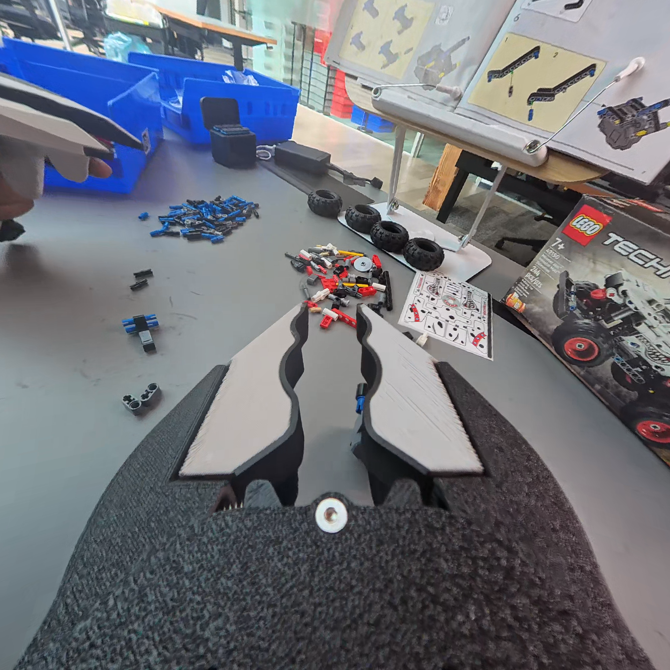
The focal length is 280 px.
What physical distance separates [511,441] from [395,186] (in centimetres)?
47.2

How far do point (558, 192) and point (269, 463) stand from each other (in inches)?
73.03

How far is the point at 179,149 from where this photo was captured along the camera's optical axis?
0.535 metres

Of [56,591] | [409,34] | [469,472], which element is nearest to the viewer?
[469,472]

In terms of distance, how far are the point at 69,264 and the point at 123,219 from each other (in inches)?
3.94

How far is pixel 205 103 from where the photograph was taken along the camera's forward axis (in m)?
0.474

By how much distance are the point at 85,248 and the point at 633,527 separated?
539mm

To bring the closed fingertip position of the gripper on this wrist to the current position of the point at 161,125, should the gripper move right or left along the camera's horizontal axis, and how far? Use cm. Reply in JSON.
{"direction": "left", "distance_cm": 32.5}

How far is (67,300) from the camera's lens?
0.247m

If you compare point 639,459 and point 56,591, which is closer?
point 56,591

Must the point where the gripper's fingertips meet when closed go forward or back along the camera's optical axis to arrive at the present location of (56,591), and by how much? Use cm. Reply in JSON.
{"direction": "back", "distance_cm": 2.1}

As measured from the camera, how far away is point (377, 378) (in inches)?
3.55

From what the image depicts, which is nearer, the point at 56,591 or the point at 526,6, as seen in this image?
the point at 56,591

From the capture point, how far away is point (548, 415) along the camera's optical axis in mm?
260

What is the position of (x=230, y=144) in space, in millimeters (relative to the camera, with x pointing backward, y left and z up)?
(-493, 183, 334)

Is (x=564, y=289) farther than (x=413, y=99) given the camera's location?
No

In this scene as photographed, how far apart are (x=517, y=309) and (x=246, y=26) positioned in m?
6.965

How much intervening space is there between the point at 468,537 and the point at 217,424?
60 millimetres

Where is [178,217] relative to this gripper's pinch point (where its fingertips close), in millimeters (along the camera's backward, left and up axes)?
(-211, 203, 138)

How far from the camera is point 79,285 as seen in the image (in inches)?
10.22

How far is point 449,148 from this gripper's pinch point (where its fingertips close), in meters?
2.683

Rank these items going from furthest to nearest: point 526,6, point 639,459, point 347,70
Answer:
point 347,70 > point 526,6 > point 639,459

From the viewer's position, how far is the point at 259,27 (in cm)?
462.6

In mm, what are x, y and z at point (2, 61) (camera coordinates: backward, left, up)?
(-428, 505, 416)

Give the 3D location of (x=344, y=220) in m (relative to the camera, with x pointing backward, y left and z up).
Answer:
(-0.452, -0.015, 0.185)

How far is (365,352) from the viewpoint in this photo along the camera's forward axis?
104 mm

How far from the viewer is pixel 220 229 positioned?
1.185ft
